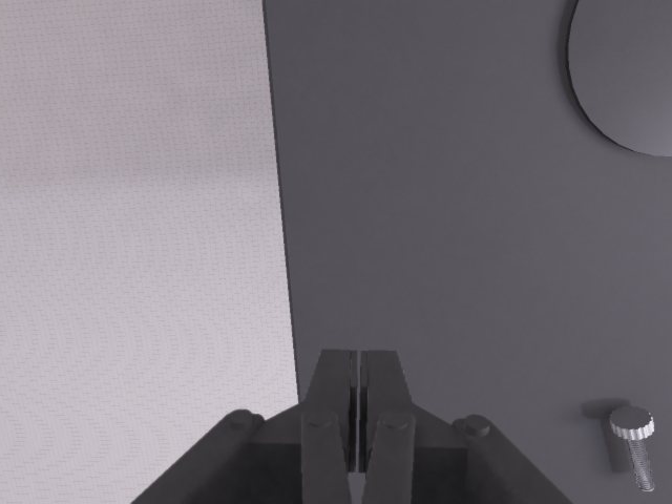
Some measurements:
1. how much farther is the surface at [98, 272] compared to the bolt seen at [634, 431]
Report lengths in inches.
35 in
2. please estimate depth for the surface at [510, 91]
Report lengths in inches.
9 in
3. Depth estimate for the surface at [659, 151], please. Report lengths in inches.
9 in
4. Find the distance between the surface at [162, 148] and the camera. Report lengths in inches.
41 in
